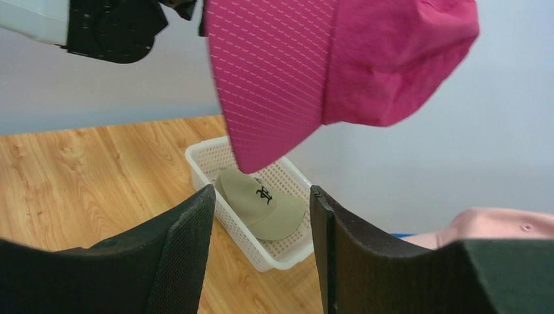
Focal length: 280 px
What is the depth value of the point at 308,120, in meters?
0.169
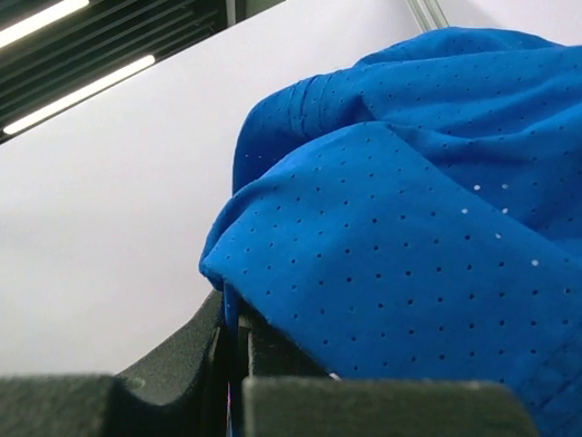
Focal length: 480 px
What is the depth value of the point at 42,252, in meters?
0.802
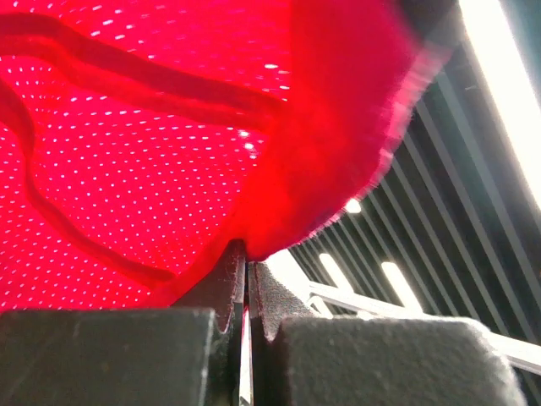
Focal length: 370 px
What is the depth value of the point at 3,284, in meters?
0.167
